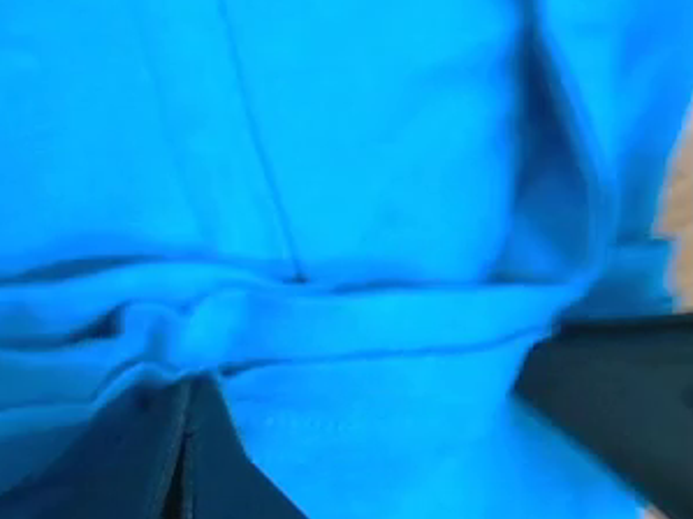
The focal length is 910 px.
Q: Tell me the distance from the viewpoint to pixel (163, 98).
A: 0.134 metres
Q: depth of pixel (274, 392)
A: 0.159 metres
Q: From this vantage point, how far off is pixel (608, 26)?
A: 0.221 metres
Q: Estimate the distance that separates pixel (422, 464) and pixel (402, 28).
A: 0.090 metres
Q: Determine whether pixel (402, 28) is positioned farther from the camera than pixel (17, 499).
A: yes
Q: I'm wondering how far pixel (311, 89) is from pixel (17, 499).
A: 0.084 metres
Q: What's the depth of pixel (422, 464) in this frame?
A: 0.196 metres
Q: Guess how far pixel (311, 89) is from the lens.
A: 0.159 metres
